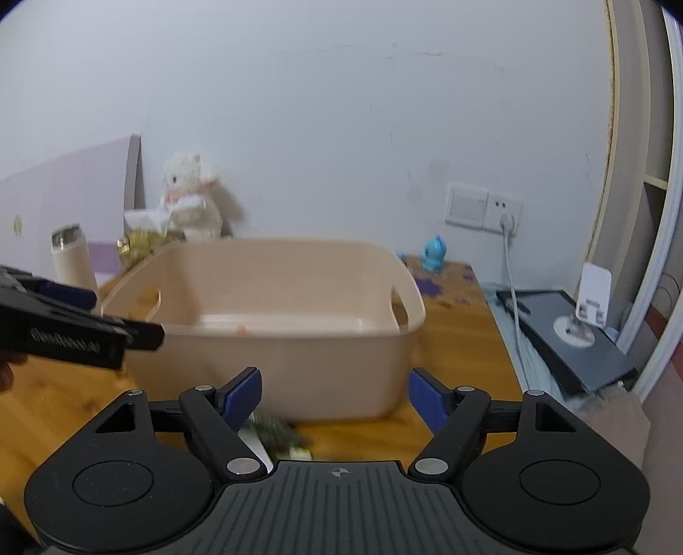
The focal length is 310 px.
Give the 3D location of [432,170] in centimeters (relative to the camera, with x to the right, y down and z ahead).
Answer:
(19.5, -27.0, 60.7)

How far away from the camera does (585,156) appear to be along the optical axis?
506 mm

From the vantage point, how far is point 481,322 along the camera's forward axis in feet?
1.550

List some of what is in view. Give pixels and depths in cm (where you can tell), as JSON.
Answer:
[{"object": "small blue figurine", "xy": [433, 253], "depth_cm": 61.1}, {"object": "white strip", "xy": [255, 444]}]

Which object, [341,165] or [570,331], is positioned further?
[341,165]

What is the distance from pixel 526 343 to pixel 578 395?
0.488 ft

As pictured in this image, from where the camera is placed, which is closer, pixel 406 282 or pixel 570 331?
pixel 406 282

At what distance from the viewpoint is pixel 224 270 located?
409 millimetres

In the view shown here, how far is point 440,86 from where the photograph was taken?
1.695 ft

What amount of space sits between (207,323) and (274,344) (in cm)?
24.2

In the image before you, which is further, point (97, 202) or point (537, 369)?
point (97, 202)

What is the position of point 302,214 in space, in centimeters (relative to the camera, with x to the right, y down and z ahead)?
(-8.0, -19.3, 70.1)

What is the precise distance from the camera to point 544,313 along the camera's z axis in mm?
565

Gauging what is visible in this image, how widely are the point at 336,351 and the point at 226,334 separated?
0.081m

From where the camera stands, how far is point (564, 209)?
0.580m

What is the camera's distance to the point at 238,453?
61 mm

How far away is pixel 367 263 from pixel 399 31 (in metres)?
0.509

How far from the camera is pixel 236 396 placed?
0.103 m
